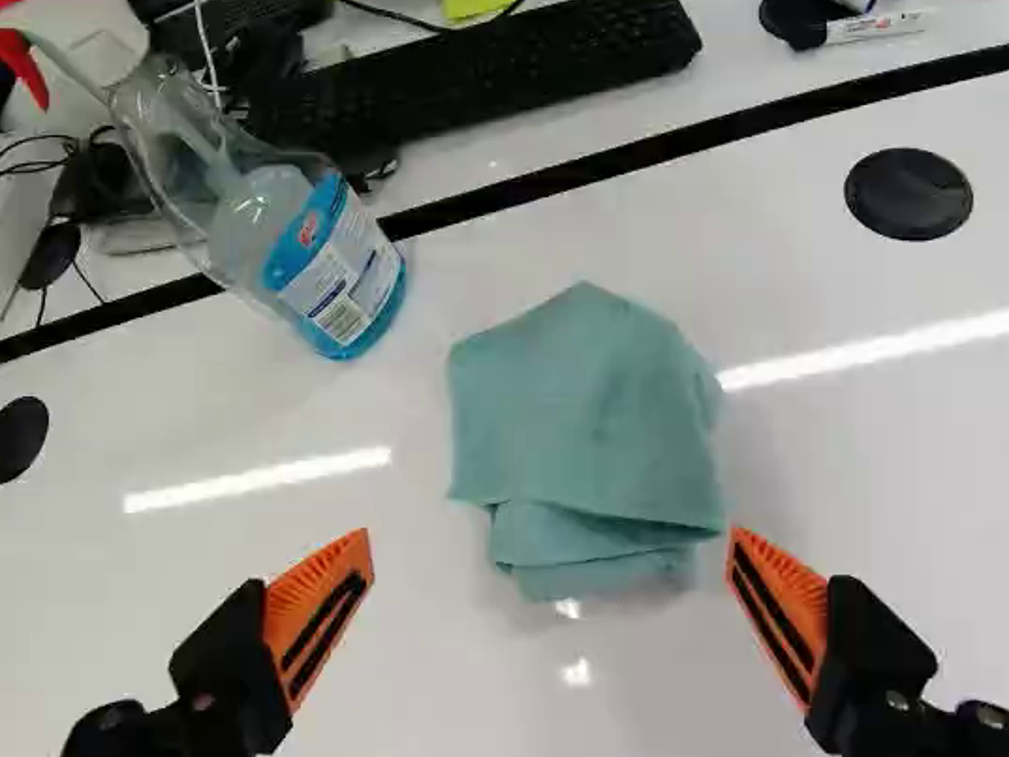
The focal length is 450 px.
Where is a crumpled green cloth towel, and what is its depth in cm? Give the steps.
Position in the image: (581, 425)
Opposite edges: (582, 282), (587, 598)
Size in pixels = √((587 - 582)² + (598 - 282)²) = 316 px
Actual size ≈ 20.8 cm
Depth = focal length · actual size / size in pixels = 450 · 20.8 / 316 = 29.6 cm
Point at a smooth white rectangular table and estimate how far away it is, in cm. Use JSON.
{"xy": [947, 451], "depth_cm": 28.7}
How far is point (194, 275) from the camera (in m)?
0.442
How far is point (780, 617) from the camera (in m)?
0.138
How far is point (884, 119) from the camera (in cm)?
36.5
